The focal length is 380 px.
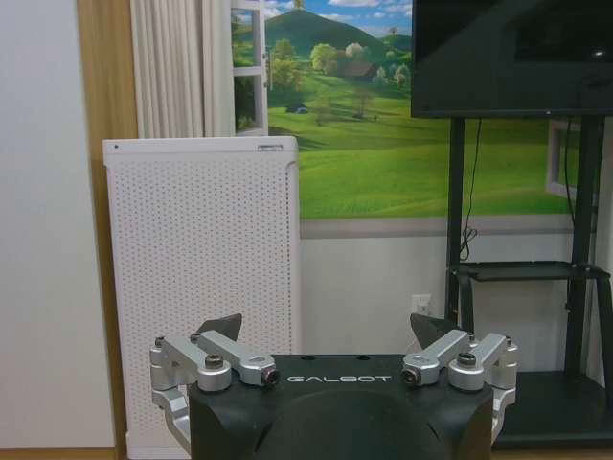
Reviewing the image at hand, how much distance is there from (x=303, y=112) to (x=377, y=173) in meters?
0.395

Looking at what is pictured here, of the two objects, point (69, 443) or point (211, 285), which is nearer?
point (211, 285)

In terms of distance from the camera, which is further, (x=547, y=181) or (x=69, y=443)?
(x=547, y=181)

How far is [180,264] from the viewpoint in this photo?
3.615 feet

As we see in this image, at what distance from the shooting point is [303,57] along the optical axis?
150.9 cm

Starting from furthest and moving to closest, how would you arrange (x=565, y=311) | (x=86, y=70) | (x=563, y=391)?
(x=565, y=311) → (x=563, y=391) → (x=86, y=70)

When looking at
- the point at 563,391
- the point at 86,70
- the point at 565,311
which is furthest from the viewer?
the point at 565,311

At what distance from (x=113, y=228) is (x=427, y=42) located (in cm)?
115.0

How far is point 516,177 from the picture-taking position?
5.093 feet

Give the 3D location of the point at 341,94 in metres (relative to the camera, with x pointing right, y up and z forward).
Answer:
(0.136, 0.571, 1.525)

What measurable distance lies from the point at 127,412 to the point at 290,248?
729 mm

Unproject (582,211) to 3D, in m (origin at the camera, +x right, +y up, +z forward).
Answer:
(1.071, 0.095, 1.461)

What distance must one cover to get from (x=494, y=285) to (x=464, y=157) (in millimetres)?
560

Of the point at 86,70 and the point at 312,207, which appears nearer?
the point at 86,70

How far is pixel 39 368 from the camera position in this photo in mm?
1180

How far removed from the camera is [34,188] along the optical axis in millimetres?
1102

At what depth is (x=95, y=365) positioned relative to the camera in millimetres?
1174

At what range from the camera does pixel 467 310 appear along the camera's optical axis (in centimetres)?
135.6

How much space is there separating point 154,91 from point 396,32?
0.959 metres

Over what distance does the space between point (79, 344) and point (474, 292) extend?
1.492 meters

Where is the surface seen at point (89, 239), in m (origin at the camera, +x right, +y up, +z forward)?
(-0.649, -0.010, 1.119)

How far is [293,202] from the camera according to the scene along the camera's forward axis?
107.6 centimetres

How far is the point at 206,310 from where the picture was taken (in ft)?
3.670
